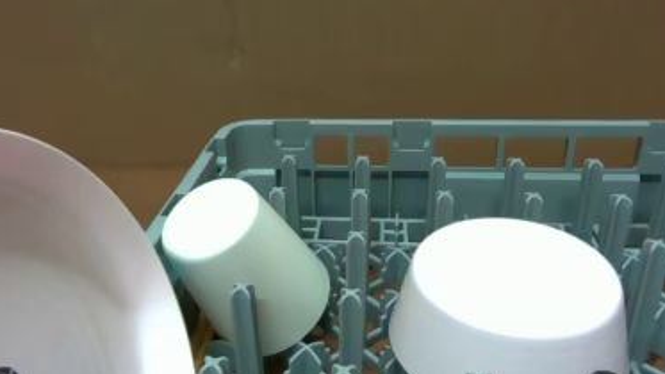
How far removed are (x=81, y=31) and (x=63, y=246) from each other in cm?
43.8

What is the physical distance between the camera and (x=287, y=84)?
0.60 metres

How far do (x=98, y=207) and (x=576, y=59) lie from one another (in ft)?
1.61

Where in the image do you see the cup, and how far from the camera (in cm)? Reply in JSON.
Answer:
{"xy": [254, 273], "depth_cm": 29.4}

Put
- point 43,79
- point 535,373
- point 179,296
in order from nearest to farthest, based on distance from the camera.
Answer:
point 535,373
point 179,296
point 43,79

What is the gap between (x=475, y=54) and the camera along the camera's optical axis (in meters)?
0.57

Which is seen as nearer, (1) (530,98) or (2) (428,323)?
(2) (428,323)

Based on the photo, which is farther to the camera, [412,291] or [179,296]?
[179,296]

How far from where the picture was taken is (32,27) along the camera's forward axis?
0.59 m

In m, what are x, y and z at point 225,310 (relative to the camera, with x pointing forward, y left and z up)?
(0.301, 0.056, -0.065)

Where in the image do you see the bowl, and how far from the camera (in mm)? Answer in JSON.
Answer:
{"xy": [510, 308], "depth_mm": 262}

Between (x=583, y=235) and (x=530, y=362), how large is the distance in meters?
0.24

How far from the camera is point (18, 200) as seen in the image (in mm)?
204

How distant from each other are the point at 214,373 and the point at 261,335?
89 mm

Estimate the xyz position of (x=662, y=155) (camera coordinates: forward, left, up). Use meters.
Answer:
(0.442, -0.245, 0.023)

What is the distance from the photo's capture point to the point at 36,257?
0.21 metres

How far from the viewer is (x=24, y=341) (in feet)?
0.67

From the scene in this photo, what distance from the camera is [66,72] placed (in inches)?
24.09

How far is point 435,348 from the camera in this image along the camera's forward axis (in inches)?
10.55
